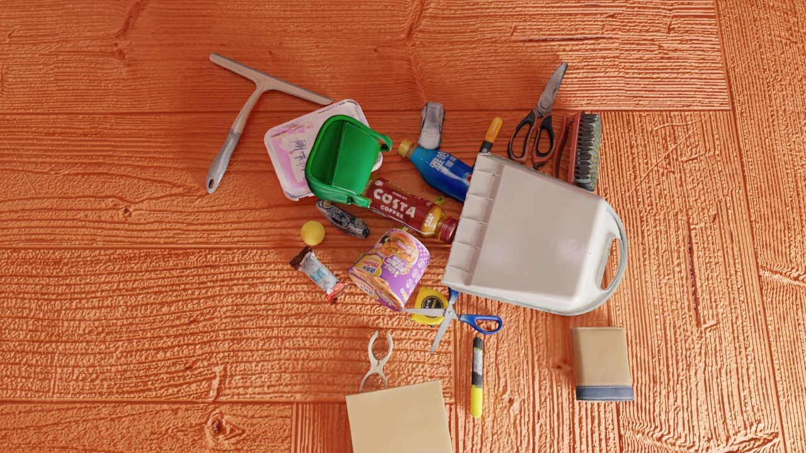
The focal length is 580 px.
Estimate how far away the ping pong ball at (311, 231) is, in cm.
95.8
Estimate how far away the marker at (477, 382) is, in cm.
91.1
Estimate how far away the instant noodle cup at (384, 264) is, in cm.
91.3
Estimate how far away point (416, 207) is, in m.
0.912
